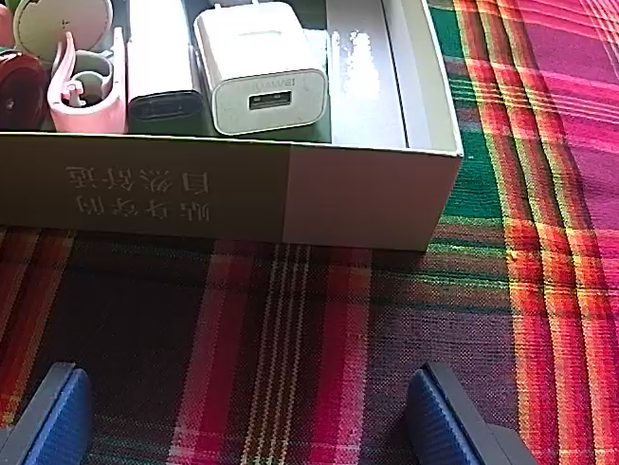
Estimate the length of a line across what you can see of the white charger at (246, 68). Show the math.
True size ≈ 3.2 cm
Edges: (204, 78), (315, 54)
Apparent size = √((315 - 204)² + (78 - 54)²) = 114 px
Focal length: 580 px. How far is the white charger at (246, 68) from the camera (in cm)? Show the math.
Depth = focal length × true size / apparent size = 580 × 3.2 / 114 = 16.3 cm
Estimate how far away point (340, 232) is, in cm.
14.2
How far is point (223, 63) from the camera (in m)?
0.16
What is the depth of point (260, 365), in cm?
12.9
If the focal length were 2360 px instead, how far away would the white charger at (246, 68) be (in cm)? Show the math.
Depth = focal length × true size / apparent size = 2360 × 3.2 / 114 = 66.2 cm
